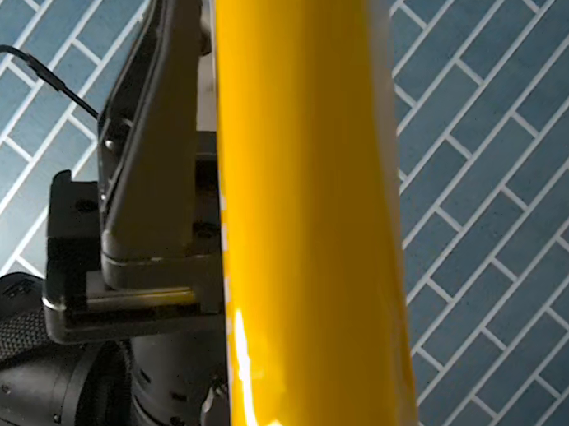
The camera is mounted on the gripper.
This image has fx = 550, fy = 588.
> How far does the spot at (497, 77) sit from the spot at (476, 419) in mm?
355 millimeters.
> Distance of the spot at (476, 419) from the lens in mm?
611 millimeters.
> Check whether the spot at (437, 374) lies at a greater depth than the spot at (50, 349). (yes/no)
Yes.
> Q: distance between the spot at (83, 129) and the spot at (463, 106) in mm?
409 millimeters.
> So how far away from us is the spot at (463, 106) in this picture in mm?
590 millimeters.
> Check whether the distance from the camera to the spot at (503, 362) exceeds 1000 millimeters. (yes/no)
No.
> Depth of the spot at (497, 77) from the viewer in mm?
585 millimeters.
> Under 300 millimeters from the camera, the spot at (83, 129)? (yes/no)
No.
